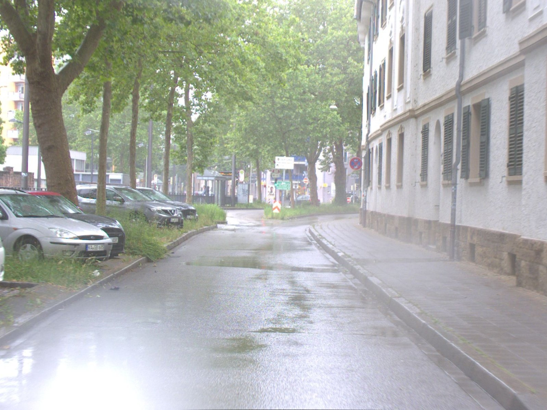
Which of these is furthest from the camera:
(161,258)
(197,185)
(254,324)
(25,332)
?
(197,185)

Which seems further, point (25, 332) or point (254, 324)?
point (254, 324)

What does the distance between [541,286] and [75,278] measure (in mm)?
6781

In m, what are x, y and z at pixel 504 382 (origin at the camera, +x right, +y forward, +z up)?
(1.77, 8.99, -1.36)

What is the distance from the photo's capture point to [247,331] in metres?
12.3

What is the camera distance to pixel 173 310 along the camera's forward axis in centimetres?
1411

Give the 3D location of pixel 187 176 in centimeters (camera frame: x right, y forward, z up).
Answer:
(-396, 5385, 129)

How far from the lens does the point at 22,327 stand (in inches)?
476

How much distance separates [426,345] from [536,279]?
645 cm

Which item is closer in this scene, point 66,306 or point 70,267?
point 66,306

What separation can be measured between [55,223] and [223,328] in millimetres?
8938

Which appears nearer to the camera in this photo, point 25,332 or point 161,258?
point 25,332

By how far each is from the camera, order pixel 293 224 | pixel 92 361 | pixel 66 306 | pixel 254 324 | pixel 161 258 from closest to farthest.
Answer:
pixel 92 361
pixel 254 324
pixel 66 306
pixel 161 258
pixel 293 224

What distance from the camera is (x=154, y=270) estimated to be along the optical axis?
22455 mm

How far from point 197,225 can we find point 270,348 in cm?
3275

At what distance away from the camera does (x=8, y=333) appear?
11.5m

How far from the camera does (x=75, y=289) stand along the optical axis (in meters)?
16.2

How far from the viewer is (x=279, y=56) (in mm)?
52656

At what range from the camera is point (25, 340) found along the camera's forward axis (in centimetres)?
1104

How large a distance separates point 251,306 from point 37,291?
2.71m

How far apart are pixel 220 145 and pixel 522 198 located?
4554 cm

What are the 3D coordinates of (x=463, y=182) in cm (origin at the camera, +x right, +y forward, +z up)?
(411, 2530, 49)

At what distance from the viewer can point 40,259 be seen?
17.9 metres
